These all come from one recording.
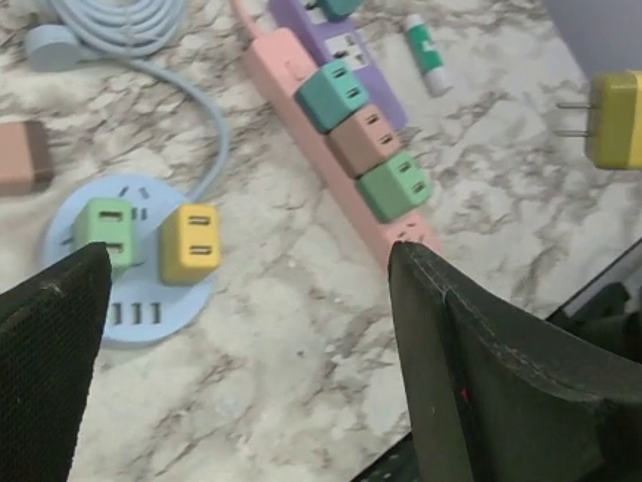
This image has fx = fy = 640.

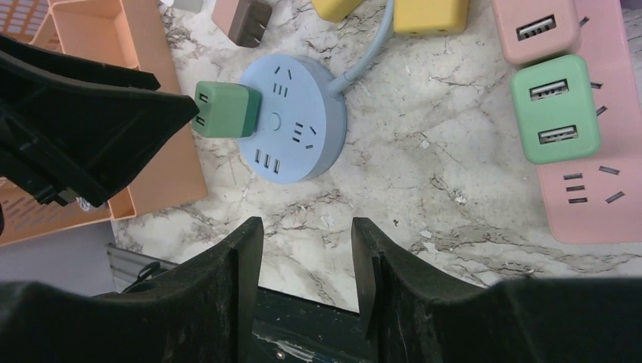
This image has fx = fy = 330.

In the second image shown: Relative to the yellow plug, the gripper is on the left.
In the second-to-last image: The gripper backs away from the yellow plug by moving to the right.
